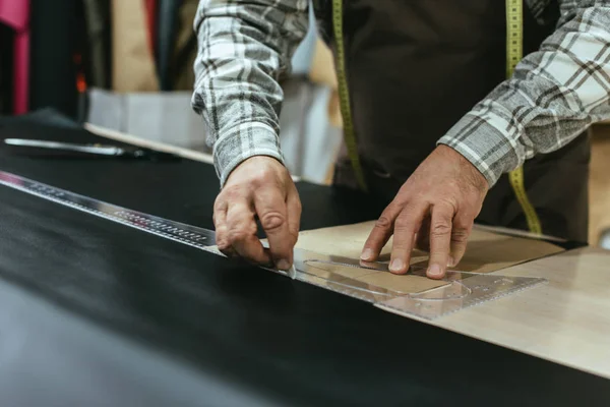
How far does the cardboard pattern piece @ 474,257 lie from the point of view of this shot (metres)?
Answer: approximately 1.402 metres
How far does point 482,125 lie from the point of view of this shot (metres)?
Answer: approximately 1.353 metres
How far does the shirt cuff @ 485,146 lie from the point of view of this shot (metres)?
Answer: approximately 1.340 metres
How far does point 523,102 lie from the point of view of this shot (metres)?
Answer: approximately 1.367 metres
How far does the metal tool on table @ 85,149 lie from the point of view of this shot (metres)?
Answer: approximately 1.975 metres
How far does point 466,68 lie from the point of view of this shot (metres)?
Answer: approximately 1.640 metres
